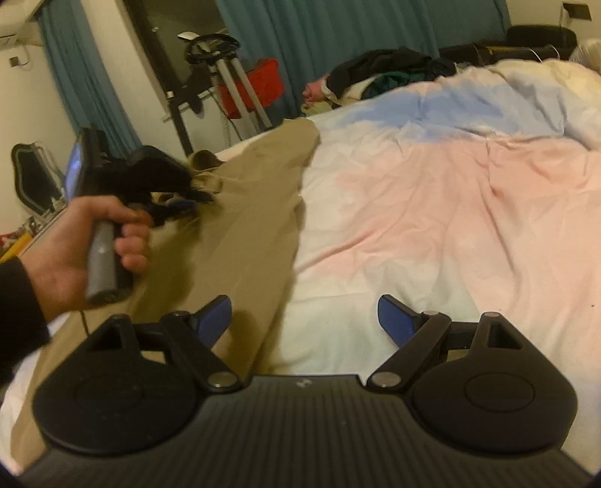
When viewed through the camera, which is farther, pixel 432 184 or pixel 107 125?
pixel 107 125

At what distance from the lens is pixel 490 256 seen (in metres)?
0.15

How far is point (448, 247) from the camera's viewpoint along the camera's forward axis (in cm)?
17.5

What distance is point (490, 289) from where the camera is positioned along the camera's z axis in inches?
5.36

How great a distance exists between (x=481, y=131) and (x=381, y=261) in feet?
0.81

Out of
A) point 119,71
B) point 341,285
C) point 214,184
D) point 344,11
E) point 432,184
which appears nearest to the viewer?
point 341,285

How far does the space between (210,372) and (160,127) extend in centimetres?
206.1

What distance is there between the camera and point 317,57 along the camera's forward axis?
4.062 ft

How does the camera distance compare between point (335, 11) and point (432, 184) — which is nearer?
point (432, 184)

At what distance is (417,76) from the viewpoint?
95.1 centimetres

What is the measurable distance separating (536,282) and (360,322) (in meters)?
0.11

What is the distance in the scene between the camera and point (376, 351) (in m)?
0.14

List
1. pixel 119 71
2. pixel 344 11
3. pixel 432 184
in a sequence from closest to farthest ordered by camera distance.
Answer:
pixel 432 184 → pixel 344 11 → pixel 119 71

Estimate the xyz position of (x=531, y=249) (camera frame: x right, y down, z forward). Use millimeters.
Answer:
(149, 9, 141)

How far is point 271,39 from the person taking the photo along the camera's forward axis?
120.2 centimetres

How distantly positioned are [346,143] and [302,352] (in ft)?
1.00

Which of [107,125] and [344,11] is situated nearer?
[344,11]

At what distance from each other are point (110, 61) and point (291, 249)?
85.35 inches

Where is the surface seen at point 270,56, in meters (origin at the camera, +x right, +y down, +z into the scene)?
(-0.191, -0.962, 1.270)

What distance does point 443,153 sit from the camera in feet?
0.90

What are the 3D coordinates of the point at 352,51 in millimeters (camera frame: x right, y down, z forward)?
(236, -942, 1184)

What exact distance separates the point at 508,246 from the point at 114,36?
2.30 meters

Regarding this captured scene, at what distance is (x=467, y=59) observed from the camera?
1.07 meters
